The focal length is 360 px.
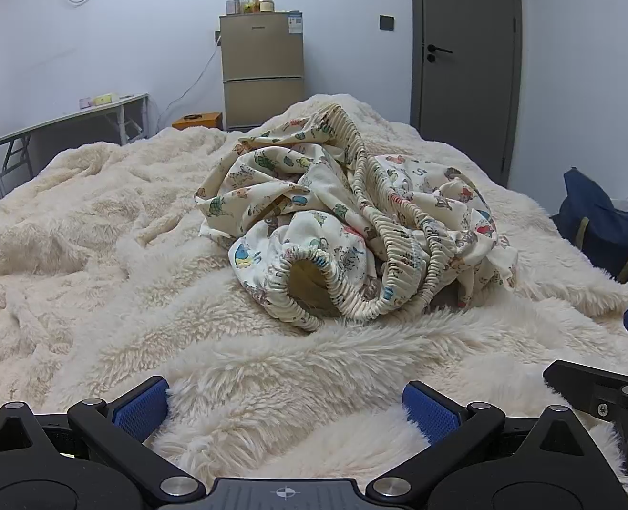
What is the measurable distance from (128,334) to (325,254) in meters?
0.114

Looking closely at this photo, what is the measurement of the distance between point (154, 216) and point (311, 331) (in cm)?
53.5

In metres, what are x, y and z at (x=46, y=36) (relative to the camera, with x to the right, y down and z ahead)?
(-1.650, -1.508, 1.522)

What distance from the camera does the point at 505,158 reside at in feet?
7.647

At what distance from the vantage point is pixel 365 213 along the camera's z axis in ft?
0.705

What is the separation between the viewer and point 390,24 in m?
1.852

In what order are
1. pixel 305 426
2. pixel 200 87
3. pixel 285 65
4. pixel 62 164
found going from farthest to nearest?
pixel 200 87 → pixel 285 65 → pixel 62 164 → pixel 305 426

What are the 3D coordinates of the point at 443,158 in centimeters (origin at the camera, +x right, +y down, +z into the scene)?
(30.2, -22.9, 78.7)

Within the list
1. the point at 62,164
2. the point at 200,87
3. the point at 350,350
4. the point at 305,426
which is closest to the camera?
the point at 305,426

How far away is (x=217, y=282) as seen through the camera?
20.7 centimetres

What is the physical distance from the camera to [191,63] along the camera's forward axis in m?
1.825

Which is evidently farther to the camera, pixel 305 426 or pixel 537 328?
pixel 537 328

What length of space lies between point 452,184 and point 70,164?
126.3cm

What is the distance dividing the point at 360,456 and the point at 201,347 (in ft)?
0.289

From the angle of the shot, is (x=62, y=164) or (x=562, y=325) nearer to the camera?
(x=562, y=325)

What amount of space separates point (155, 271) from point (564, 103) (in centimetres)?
239.3

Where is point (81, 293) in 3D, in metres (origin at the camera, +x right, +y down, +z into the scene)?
(-0.345, 0.048, 0.457)

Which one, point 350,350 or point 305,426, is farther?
point 350,350

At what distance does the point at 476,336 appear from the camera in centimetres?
18.4

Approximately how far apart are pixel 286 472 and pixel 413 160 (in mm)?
299

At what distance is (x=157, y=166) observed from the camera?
0.961m

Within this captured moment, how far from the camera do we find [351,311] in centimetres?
18.4

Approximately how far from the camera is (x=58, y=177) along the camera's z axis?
993 millimetres
